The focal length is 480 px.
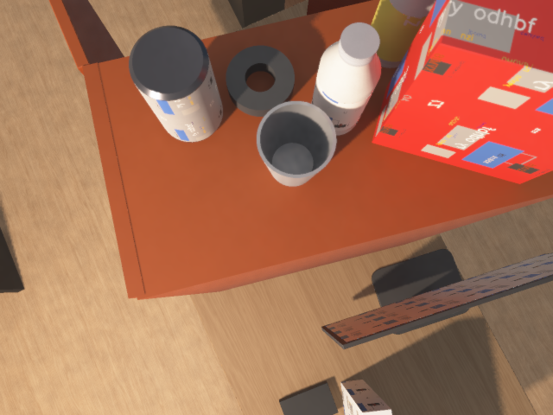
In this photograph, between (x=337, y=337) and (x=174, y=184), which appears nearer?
(x=174, y=184)

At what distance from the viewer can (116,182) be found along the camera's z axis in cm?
49.7

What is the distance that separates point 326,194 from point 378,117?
0.102 metres

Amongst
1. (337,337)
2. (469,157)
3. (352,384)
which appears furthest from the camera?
(352,384)

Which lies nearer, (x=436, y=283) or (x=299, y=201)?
(x=299, y=201)

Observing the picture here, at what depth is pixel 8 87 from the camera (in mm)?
2124

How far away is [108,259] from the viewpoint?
6.576ft

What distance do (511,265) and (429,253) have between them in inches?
7.74

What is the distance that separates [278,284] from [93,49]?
0.778 meters

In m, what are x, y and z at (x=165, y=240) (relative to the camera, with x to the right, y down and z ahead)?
(-0.113, 0.034, 0.488)

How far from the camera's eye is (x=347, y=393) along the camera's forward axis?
1076 millimetres

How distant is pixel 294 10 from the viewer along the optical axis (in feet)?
4.426

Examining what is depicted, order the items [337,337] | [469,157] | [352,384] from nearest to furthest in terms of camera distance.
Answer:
[469,157] → [337,337] → [352,384]

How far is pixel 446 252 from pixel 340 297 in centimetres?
29.7

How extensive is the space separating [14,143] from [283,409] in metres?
1.673

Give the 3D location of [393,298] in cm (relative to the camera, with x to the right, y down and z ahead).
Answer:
(29.7, 23.1, 121.1)

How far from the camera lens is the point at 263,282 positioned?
4.021 ft

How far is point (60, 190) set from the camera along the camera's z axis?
2.051 meters

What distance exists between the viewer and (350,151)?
0.505 metres

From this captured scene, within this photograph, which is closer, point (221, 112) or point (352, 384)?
point (221, 112)

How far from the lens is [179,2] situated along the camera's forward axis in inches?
86.53

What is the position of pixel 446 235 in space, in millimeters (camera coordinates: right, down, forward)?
(721, 119, 2031)

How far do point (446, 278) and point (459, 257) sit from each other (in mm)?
866
